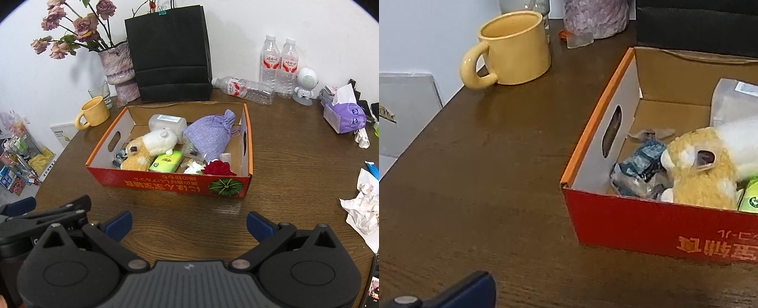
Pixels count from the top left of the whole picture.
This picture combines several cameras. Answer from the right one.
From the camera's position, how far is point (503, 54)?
0.556 metres

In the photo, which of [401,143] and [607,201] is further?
[401,143]

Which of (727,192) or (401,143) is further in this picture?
(401,143)

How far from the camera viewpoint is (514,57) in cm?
56.0

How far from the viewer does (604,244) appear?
0.345m

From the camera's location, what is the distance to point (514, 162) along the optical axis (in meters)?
0.458

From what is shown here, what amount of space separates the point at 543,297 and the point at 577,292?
1.13 inches

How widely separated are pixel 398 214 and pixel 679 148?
11.92 inches

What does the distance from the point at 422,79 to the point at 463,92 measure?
513 millimetres

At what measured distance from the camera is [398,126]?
1.232m

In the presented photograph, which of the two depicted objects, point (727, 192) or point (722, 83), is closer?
point (727, 192)

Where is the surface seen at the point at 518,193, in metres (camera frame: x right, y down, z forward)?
(-0.051, 0.039, 0.420)

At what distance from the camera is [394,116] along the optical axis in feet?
3.955

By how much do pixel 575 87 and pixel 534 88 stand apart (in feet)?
0.194

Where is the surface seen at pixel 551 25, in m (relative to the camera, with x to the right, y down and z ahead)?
(-0.035, -0.234, 0.739)

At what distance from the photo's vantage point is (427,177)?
0.466 meters

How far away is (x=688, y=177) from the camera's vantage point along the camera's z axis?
1.049 ft
